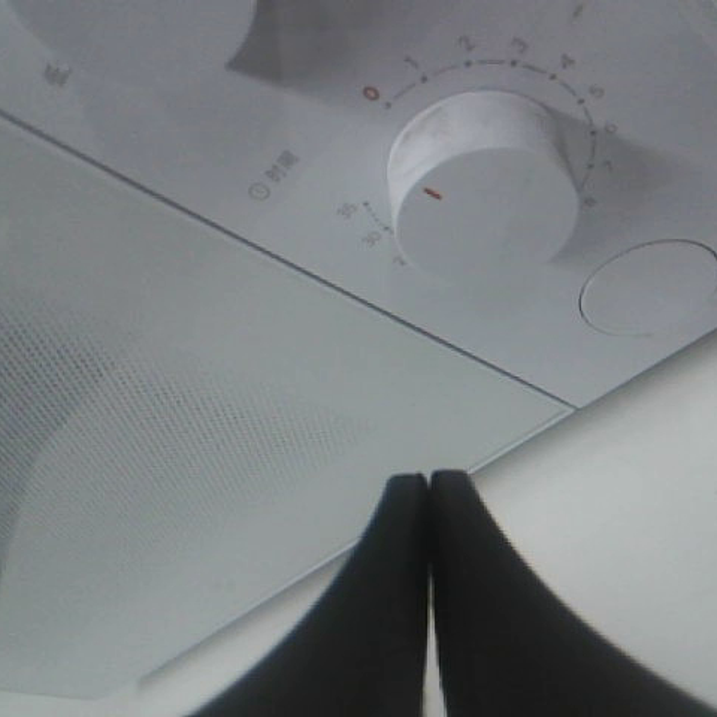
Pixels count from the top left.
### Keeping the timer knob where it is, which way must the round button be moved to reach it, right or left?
Left.

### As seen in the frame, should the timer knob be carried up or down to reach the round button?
Down.

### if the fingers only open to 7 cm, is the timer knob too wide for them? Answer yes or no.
No.

